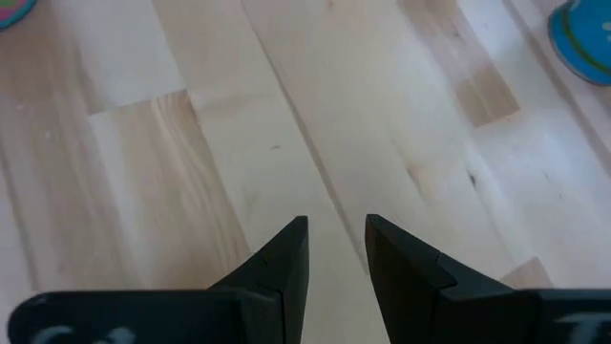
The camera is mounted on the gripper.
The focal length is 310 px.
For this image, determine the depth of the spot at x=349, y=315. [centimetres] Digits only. 13.3
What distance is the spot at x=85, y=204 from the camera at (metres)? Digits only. 0.126
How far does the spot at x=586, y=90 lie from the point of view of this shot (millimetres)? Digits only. 198
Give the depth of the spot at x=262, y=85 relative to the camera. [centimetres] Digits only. 15.5
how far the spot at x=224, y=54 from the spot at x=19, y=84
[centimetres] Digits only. 8.9
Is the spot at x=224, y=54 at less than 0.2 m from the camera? yep
